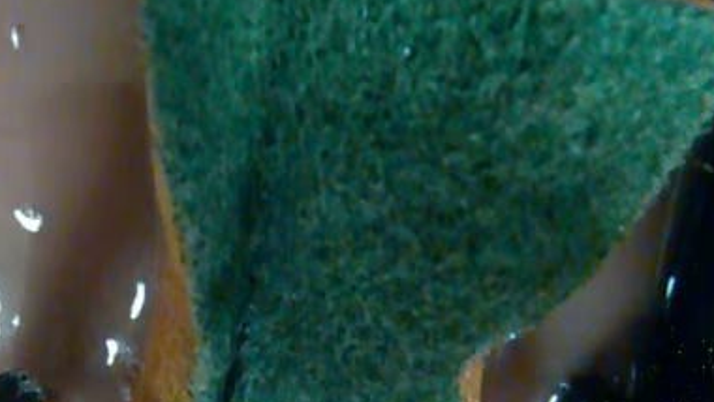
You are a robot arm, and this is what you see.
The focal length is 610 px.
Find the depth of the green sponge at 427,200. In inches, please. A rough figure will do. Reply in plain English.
Roughly 3 inches from the viewpoint.
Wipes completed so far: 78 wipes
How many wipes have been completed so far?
78 wipes
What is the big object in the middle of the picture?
It looks like a sponge with a green scouring side.
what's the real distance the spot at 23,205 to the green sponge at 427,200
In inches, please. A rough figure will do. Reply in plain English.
About 2 inches, straight-line.
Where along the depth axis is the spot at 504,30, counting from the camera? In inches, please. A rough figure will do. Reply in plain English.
Approximately 3 inches.
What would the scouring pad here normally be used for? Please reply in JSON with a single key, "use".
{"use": "scrubbing dishes and other surfaces clean"}
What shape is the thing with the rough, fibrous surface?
It is wide at the top and curves in to a narrower part at the bottom.
